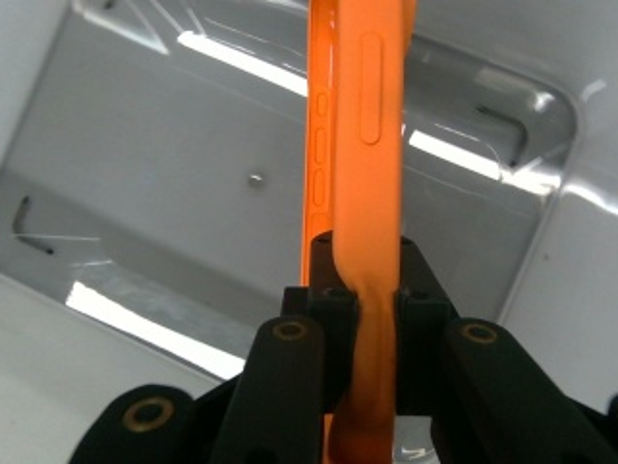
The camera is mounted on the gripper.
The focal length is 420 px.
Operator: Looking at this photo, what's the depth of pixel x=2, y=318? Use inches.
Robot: About 8in
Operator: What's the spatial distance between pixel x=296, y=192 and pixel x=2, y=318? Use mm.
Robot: About 145mm
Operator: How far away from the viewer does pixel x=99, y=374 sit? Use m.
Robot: About 0.18m
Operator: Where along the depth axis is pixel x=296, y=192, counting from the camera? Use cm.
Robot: About 17cm
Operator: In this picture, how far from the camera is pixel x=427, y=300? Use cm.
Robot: About 7cm
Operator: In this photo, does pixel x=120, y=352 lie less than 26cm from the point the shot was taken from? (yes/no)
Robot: Yes
